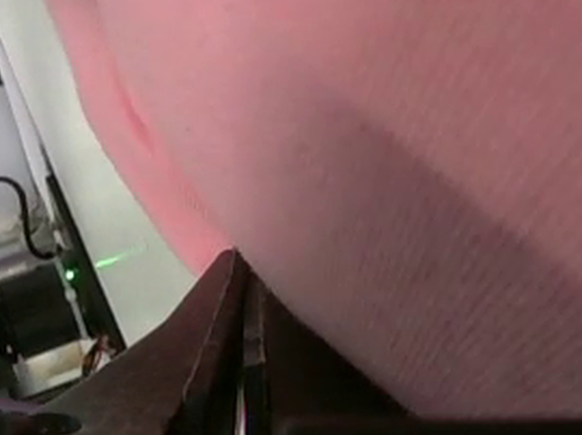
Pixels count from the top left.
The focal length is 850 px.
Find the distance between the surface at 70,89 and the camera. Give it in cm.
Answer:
about 39.9 centimeters
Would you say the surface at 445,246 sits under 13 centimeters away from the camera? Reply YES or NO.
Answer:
YES
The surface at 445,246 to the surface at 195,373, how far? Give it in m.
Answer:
about 0.029 meters
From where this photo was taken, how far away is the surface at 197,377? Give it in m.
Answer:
about 0.088 meters
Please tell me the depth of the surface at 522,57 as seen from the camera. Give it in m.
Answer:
about 0.069 meters
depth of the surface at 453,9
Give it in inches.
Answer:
about 2.9 inches
